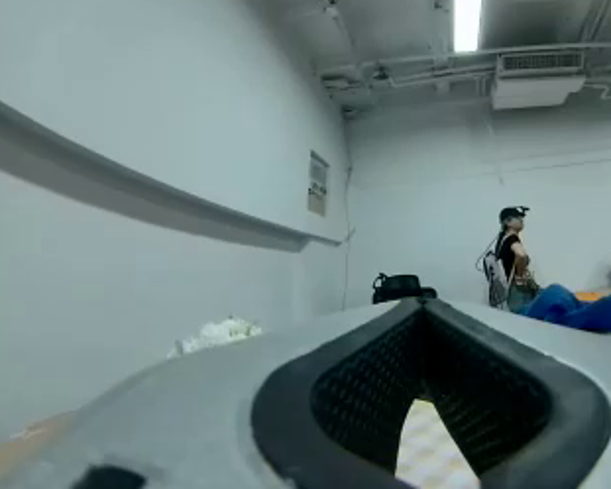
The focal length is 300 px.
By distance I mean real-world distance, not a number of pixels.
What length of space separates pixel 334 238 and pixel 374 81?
70.30 inches

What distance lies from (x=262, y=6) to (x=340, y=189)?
2051 mm

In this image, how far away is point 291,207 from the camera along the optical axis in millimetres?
2433

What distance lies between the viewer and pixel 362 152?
3.557 m

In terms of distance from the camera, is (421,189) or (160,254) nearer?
(160,254)

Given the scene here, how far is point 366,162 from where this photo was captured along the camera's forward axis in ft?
11.564

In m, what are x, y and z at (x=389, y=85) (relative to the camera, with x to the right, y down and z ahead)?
(0.872, -1.771, 2.901)

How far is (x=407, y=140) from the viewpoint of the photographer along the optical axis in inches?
129.61

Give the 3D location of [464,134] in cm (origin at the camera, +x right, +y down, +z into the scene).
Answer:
(183.2, -124.8, 295.1)

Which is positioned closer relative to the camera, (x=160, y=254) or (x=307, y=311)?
(x=160, y=254)

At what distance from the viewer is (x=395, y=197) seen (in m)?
3.331

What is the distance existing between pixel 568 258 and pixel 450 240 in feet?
4.352

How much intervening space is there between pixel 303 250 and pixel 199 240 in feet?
3.688

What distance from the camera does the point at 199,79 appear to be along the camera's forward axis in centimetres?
150.3

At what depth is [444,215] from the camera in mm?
3047

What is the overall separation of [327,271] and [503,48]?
2923 millimetres

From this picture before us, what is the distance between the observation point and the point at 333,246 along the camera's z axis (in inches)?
128.83

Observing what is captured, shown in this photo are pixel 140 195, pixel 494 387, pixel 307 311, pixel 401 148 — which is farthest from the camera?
pixel 401 148

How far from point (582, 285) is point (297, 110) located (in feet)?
11.154

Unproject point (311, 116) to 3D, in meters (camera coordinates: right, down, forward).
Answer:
(0.008, -1.210, 2.732)

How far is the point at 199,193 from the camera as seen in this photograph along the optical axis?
161.9cm

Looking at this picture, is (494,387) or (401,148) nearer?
(494,387)

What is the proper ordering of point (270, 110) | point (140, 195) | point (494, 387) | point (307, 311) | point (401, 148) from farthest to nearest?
point (401, 148)
point (307, 311)
point (270, 110)
point (140, 195)
point (494, 387)
